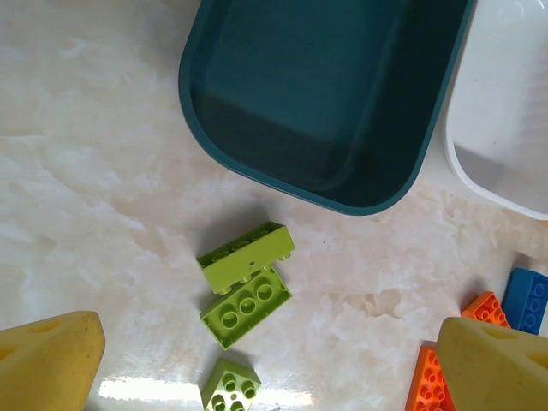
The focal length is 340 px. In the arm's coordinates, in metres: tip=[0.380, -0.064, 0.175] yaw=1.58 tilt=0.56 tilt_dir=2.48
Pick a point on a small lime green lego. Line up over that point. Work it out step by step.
Small lime green lego: at (233, 385)
Where the gripper would land: (189, 250)
Gap right in the picture ≈ 0.028 m
Gap up in the picture ≈ -0.095 m
Picture right, in the arm's axes = (cos(yaw), sin(yaw)) = (cos(1.58), sin(1.58)) = (-0.009, 1.000)
Picture up, in the arm's axes = (-sin(yaw), cos(yaw)) = (-1.000, -0.009)
Move = gap right × picture right + gap up × picture up = 0.028 × (-0.009, 1.000) + (-0.095) × (-1.000, -0.009) = (0.095, 0.029) m
New position = tip + move = (0.380, -0.064) + (0.095, 0.029) = (0.475, -0.035) m
Distance to move = √(0.095² + 0.029²) = 0.099 m
Lined up before the move (within 0.02 m)? 0.099 ≥ 0.02, so no
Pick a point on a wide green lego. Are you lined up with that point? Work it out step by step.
Wide green lego: at (231, 265)
Where the gripper would land: (189, 250)
Gap right in the picture ≈ 0.023 m
Gap up in the picture ≈ -0.006 m
Picture right, in the arm's axes = (cos(yaw), sin(yaw)) = (cos(1.58), sin(1.58)) = (-0.009, 1.000)
Picture up, in the arm's axes = (-sin(yaw), cos(yaw)) = (-1.000, -0.009)
Move = gap right × picture right + gap up × picture up = 0.023 × (-0.009, 1.000) + (-0.006) × (-1.000, -0.009) = (0.006, 0.023) m
New position = tip + move = (0.380, -0.064) + (0.006, 0.023) = (0.386, -0.041) m
Distance to move = √(0.006² + 0.023²) = 0.024 m
Lined up (within 0.02 m)? 0.024 ≥ 0.02, so no
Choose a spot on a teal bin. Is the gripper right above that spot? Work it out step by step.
Teal bin: at (312, 98)
Where the gripper would land: (189, 250)
Gap right in the picture ≈ 0.095 m
Gap up in the picture ≈ 0.117 m
Picture right, in the arm's axes = (cos(yaw), sin(yaw)) = (cos(1.58), sin(1.58)) = (-0.009, 1.000)
Picture up, in the arm's axes = (-sin(yaw), cos(yaw)) = (-1.000, -0.009)
Move = gap right × picture right + gap up × picture up = 0.095 × (-0.009, 1.000) + 0.117 × (-1.000, -0.009) = (-0.118, 0.094) m
New position = tip + move = (0.380, -0.064) + (-0.118, 0.094) = (0.262, 0.030) m
Distance to move = √((-0.118)² + 0.094²) = 0.151 m
Lined up (within 0.02 m)? 0.151 ≥ 0.02, so no
